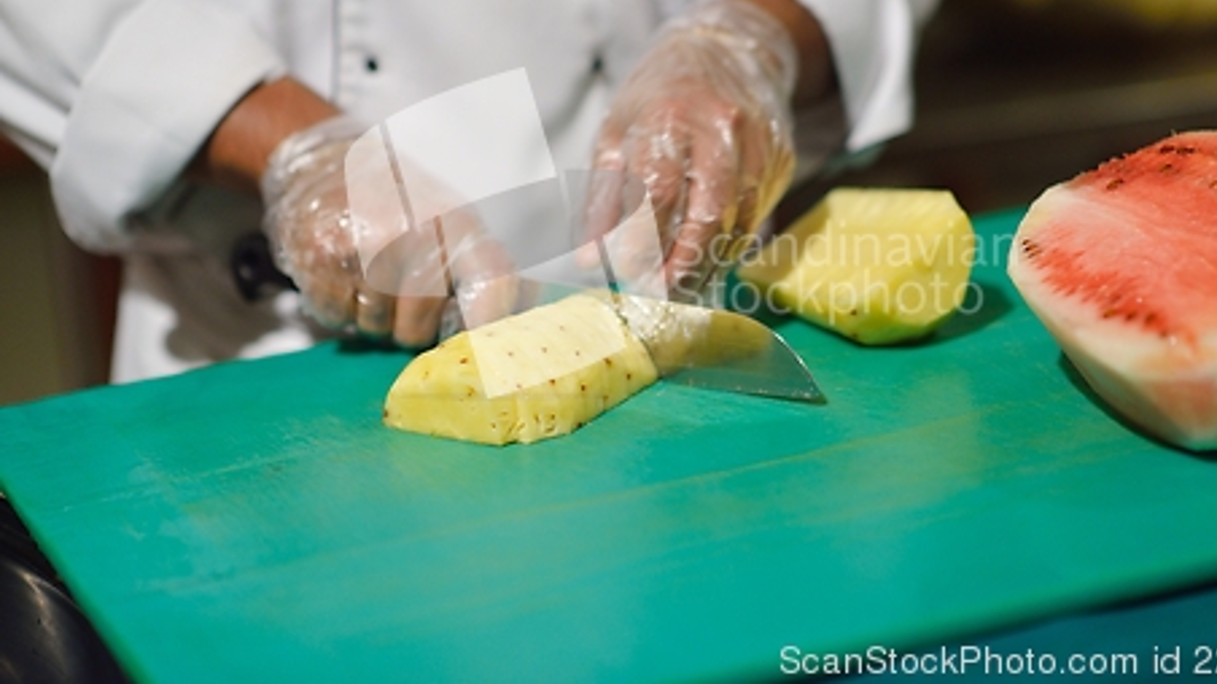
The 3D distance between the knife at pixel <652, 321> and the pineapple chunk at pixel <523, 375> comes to 100 millimetres.
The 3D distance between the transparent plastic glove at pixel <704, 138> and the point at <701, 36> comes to 106 millimetres.
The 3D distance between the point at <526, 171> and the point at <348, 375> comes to 163 millimetres.
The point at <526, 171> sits 1264 millimetres from the camera.
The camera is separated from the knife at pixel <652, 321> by 1160 millimetres.
